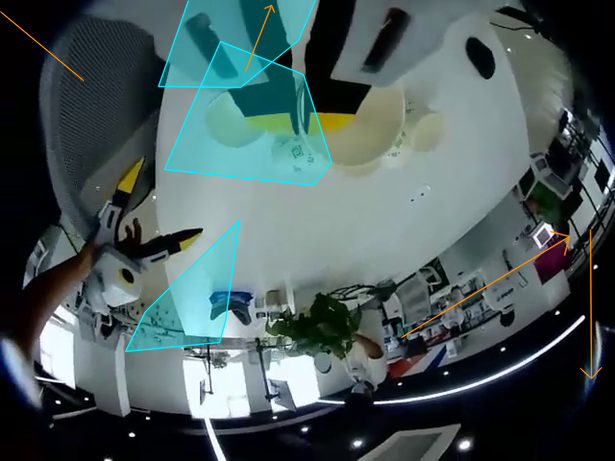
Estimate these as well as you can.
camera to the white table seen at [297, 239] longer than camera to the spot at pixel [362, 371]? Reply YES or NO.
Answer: NO
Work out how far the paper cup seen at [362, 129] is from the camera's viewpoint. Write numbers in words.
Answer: twelve centimetres
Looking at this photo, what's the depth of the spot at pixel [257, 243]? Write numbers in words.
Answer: fifty-three centimetres
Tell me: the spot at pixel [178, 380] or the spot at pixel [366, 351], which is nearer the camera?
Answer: the spot at pixel [366, 351]
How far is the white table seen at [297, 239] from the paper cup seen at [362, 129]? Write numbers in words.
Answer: forty-four centimetres
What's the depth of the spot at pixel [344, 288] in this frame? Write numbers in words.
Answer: ninety-six centimetres
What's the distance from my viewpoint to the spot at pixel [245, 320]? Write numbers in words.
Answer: seventy-seven centimetres
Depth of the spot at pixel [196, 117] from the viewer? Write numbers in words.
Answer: twenty-four centimetres
